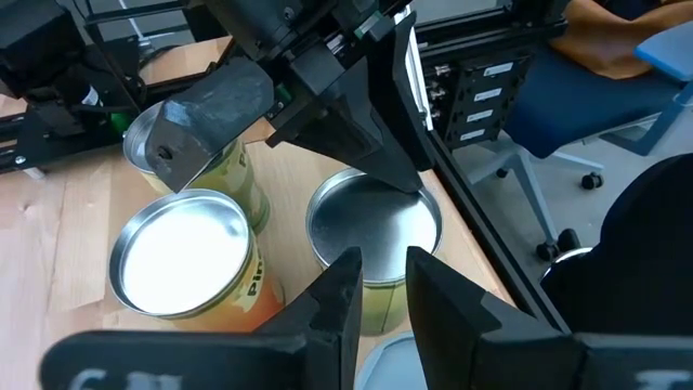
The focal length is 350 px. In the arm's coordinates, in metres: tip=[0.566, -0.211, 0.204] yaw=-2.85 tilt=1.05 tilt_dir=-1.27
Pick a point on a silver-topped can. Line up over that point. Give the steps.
Silver-topped can: at (373, 221)
Spot straight below the gripper: (373, 353)
Error right in the picture ≈ 0.000 m
Error up in the picture ≈ 0.049 m
Picture right, in the arm's axes = (cos(yaw), sin(yaw)) = (cos(-2.85), sin(-2.85)) = (-0.958, -0.287)
Picture up, in the arm's axes = (-sin(yaw), cos(yaw)) = (0.287, -0.958)
Move = error right · picture right + error up · picture up = 0.000 · (-0.958, -0.287) + 0.049 · (0.287, -0.958) = (0.014, -0.047) m
Goal = tip + move = (0.566, -0.211) + (0.014, -0.047) = (0.580, -0.258) m
Distance to move = √(0.014² + (-0.047)²) = 0.049 m
Lined up before moving (within 0.02 m)? 0.049 ≥ 0.02, so no
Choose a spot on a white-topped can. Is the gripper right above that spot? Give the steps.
White-topped can: at (185, 260)
Spot straight below the gripper: (373, 353)
Error right in the picture ≈ -0.092 m
Error up in the picture ≈ 0.031 m
Picture right, in the arm's axes = (cos(yaw), sin(yaw)) = (cos(-2.85), sin(-2.85)) = (-0.958, -0.287)
Picture up, in the arm's axes = (-sin(yaw), cos(yaw)) = (0.287, -0.958)
Move = error right · picture right + error up · picture up = -0.092 · (-0.958, -0.287) + 0.031 · (0.287, -0.958) = (0.097, -0.003) m
Goal = tip + move = (0.566, -0.211) + (0.097, -0.003) = (0.663, -0.214) m
Distance to move = √(0.097² + (-0.003)²) = 0.097 m
Lined up (within 0.02 m)? 0.097 ≥ 0.02, so no
